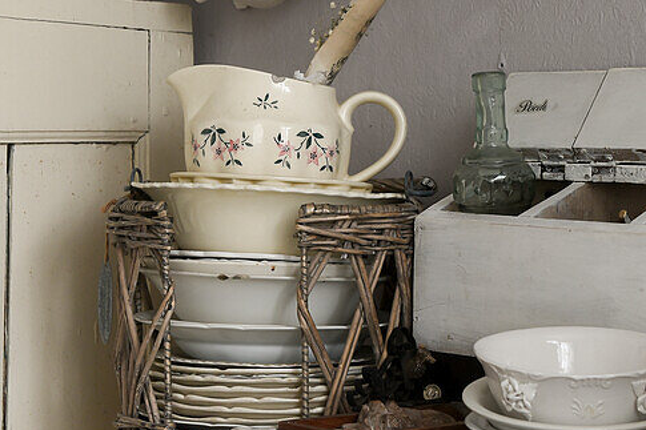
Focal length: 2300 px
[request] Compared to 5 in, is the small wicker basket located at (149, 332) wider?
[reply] yep
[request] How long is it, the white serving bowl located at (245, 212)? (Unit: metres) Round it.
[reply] 0.23 m
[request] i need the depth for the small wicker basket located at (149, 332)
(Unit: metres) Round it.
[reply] 2.13 m
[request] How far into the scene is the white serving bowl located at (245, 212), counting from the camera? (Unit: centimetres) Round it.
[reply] 213 cm
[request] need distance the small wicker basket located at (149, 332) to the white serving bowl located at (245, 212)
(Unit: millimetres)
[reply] 141 mm
